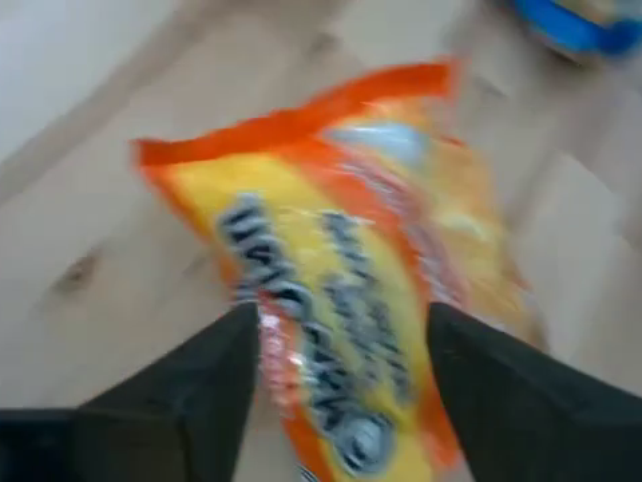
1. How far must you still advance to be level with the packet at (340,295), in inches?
0.3 inches.
